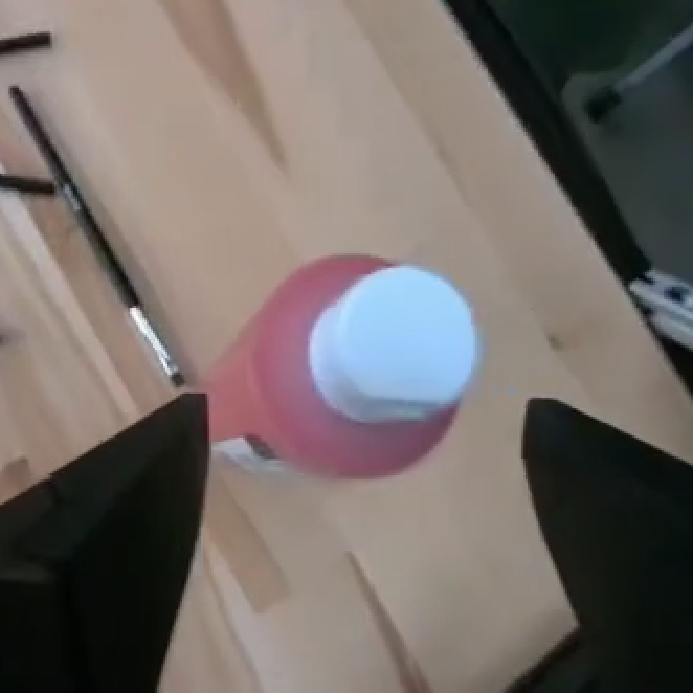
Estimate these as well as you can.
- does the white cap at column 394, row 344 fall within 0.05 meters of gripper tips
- yes
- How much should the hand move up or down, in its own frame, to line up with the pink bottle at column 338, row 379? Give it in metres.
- 0.002 meters up
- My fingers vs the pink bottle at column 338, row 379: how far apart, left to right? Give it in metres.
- 0.005 meters to the left
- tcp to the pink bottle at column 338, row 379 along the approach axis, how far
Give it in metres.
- about 0.019 meters
